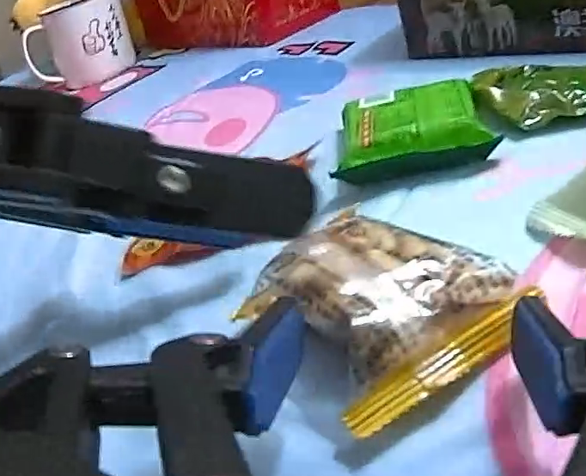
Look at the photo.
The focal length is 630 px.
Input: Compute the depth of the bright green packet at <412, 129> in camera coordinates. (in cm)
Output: 25.5
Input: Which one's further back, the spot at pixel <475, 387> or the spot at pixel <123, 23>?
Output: spot at pixel <123, 23>
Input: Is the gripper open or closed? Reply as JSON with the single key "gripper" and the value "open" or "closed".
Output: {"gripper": "open"}
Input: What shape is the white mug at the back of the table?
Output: It is roughly cylindrical, with a curved handle on its side.
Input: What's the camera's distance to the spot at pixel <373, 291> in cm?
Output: 14.3
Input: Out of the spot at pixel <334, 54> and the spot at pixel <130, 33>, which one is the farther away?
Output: spot at pixel <130, 33>
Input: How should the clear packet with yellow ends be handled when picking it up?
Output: Grip it gently so the thin wrapper doesn't tear and the food inside isn't crushed.
